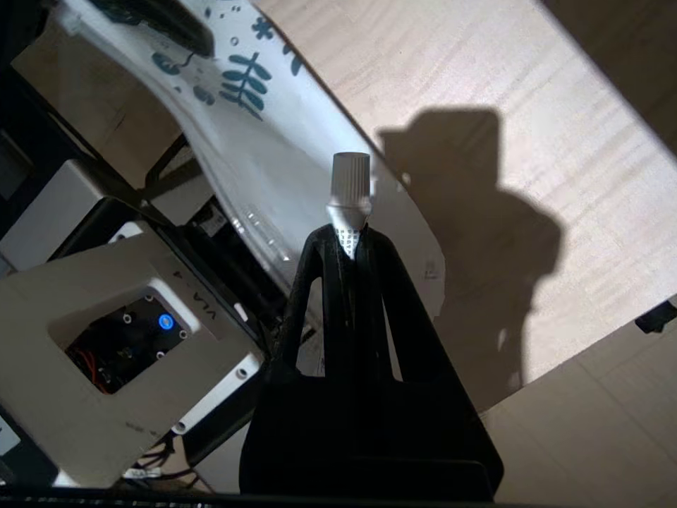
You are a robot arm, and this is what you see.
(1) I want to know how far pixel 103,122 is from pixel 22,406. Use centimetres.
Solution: 112.0 cm
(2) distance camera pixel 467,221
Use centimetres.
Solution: 28.8 cm
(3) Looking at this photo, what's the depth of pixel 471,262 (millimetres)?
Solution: 293 mm
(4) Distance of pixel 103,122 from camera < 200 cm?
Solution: Yep
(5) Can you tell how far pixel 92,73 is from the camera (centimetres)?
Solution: 113.1 cm
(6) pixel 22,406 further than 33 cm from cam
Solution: Nope
